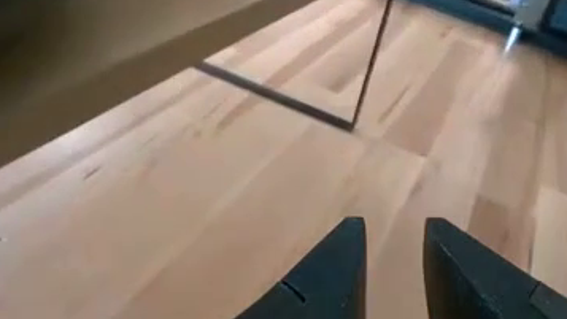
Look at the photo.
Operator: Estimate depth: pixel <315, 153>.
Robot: The camera is 14.2 inches from pixel <315, 153>.
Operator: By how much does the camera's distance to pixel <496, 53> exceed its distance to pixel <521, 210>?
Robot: 9.8 inches.
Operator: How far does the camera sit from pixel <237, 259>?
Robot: About 10.7 inches from the camera.
